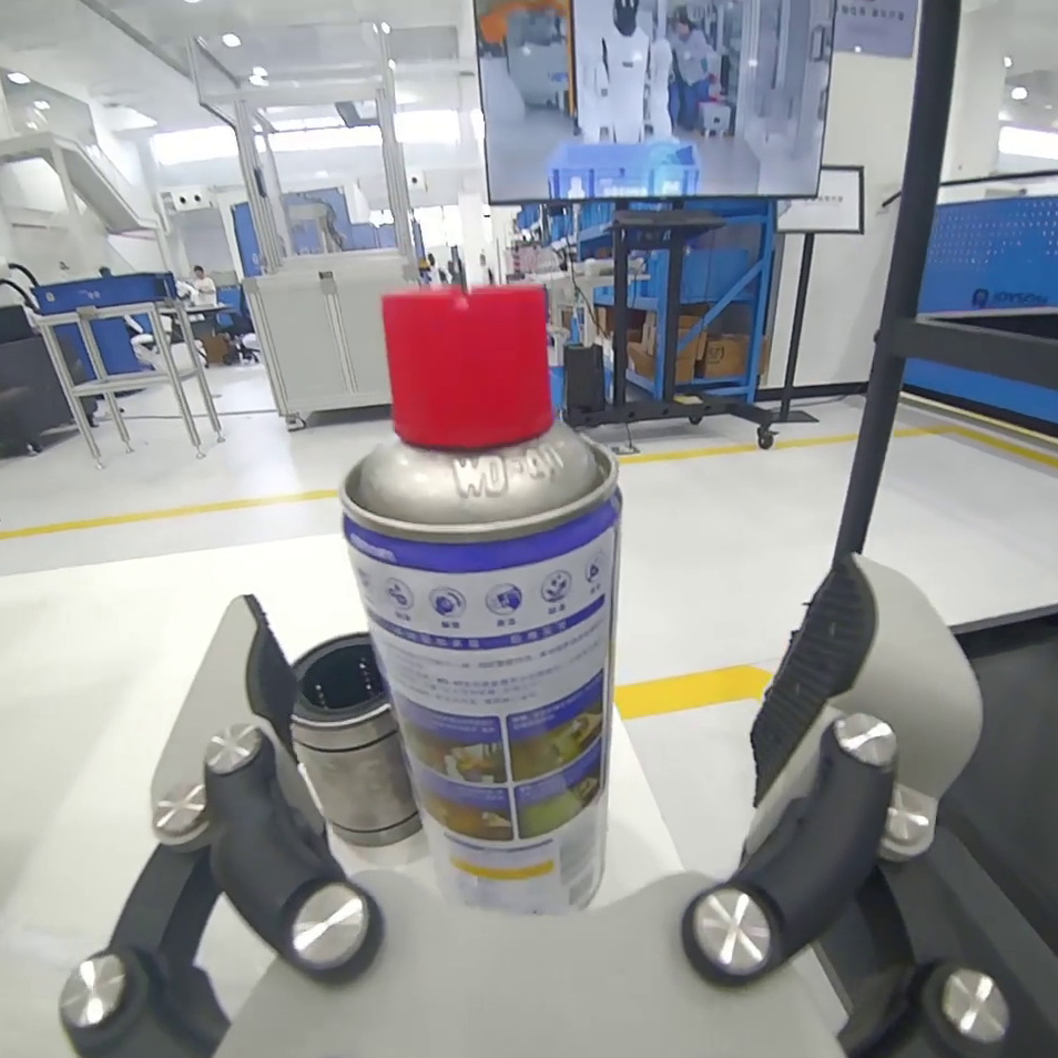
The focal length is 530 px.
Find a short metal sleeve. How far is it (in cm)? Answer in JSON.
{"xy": [346, 752], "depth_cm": 18.1}
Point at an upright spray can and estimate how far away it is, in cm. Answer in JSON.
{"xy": [487, 664], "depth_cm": 11.6}
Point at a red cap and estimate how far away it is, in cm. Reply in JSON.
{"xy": [469, 366], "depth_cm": 9.9}
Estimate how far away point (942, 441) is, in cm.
219.8
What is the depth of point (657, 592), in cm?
147.4
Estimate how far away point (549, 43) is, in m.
2.225
